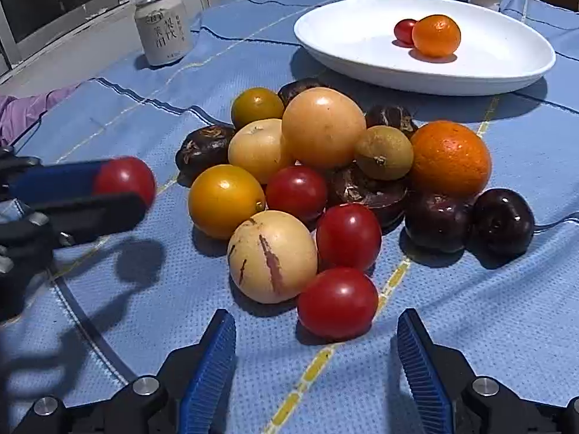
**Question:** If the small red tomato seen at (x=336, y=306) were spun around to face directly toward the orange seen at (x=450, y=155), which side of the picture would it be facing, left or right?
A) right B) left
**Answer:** A

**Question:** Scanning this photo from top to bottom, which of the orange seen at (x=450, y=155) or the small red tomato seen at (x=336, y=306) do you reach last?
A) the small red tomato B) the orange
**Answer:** A

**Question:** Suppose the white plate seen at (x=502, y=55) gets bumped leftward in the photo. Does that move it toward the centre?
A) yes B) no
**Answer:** A

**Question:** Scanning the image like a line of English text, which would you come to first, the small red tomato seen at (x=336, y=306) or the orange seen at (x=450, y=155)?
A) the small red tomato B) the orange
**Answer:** A

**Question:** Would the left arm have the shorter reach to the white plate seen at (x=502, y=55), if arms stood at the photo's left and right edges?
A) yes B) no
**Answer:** B

